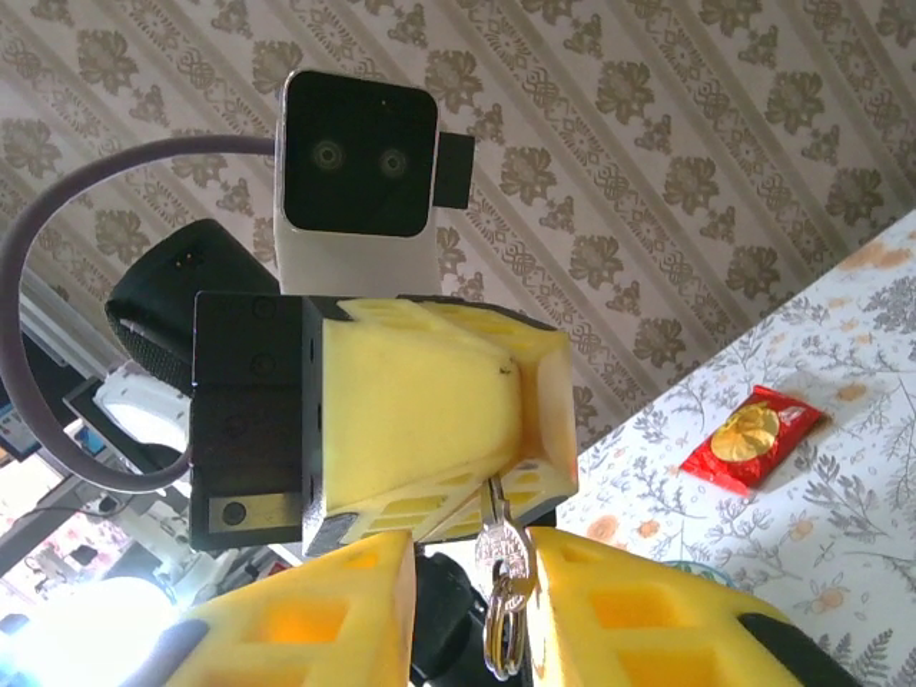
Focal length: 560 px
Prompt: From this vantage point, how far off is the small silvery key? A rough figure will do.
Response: 9 cm.

